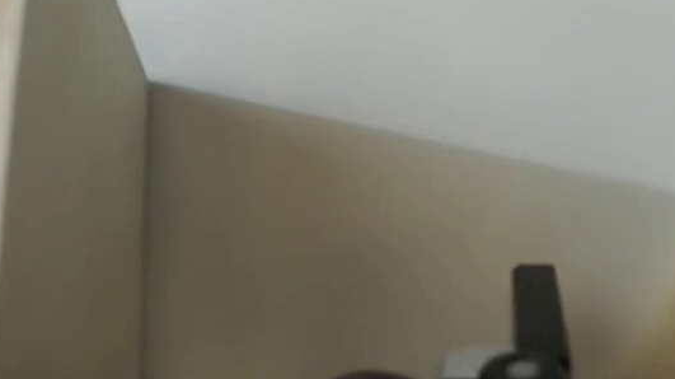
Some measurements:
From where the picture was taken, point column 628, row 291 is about 17.6cm away.
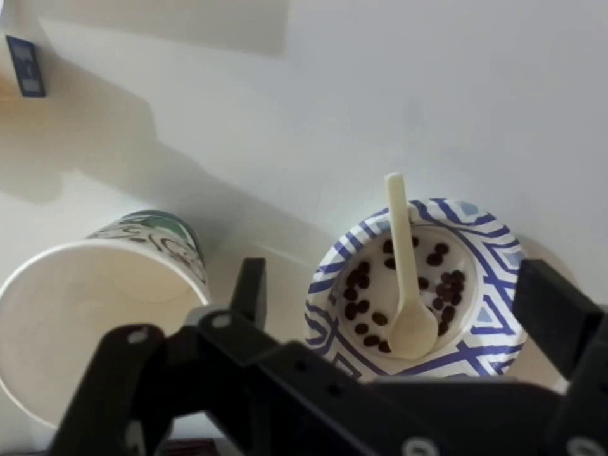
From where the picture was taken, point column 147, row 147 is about 27.5cm away.
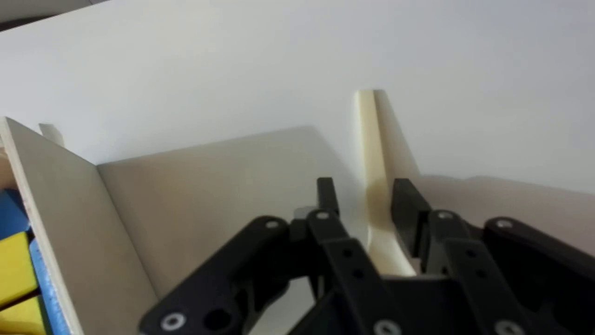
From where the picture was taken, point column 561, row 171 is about 17.8cm away.
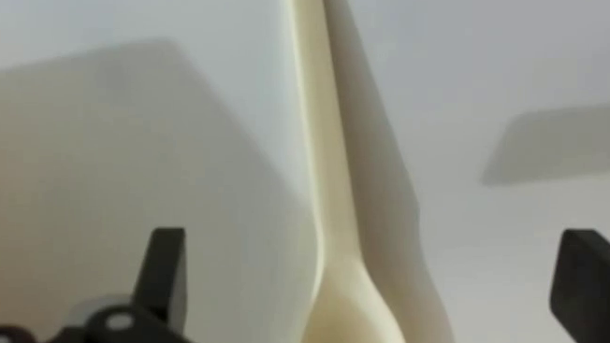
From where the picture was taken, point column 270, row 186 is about 21.3cm away.
